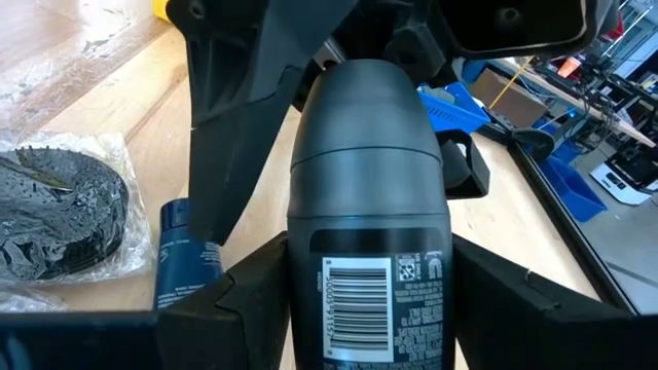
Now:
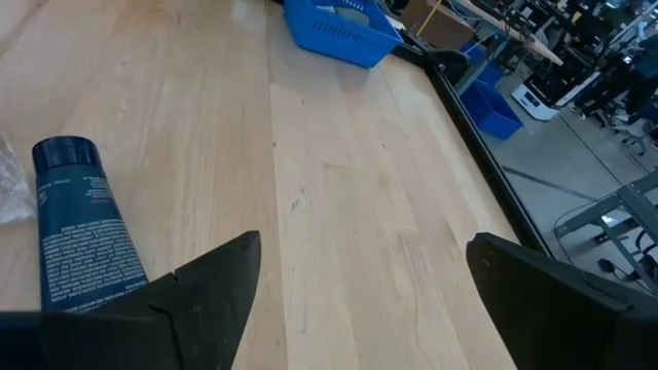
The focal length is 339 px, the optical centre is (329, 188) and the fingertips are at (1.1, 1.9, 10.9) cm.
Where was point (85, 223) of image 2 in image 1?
[195, 285]
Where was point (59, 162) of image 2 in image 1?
[181, 223]
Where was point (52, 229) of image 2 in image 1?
[168, 288]
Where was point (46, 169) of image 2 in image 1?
[170, 227]
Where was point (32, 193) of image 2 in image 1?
[154, 250]
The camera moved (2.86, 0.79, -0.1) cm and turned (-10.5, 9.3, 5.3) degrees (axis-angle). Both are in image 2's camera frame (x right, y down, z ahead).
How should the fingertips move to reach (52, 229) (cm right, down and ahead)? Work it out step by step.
In image 1: (168, 288)
Lens distortion: small
Without the rotation = (168, 288) rotated by (10.5, -9.3, -5.3) degrees = (111, 247)
Parallax in x = 111 - 52 = 59 px
Pixels from centre = 111 - 329 = -218 px
Depth = (focal length × move right - pixels from centre × move ahead) / parallax = (339 × 2.86 - (-218) × (-0.1)) / 59 = (969.54 - 21.8) / 59 = 947.74 / 59 = 16.1 cm
Right of the camera ≈ -13.3 cm
Down from the camera ≈ 2.0 cm
Offset = (right, down, depth) - fingertips = (-13.3, 2.0, 16.1) - (1.1, 1.9, 10.9) = (-14.4, 0.1, 5.2) cm
Between the fingers? no
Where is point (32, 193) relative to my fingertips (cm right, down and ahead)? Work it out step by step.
In image 1: (154, 250)
Lens distortion: small
Without the rotation = (154, 250) rotated by (10.5, -9.3, -5.3) degrees = (87, 210)
Parallax in x = 87 - 32 = 55 px
Pixels from centre = 87 - 329 = -242 px
Depth = (focal length × move right - pixels from centre × move ahead) / parallax = (339 × 2.86 - (-242) × (-0.1)) / 55 = (969.54 - 24.2) / 55 = 945.34 / 55 = 17.2 cm
Right of the camera ≈ -15.3 cm
Down from the camera ≈ 0.2 cm
Offset = (right, down, depth) - fingertips = (-15.3, 0.2, 17.2) - (1.1, 1.9, 10.9) = (-16.4, -1.7, 6.3) cm
Between the fingers? no
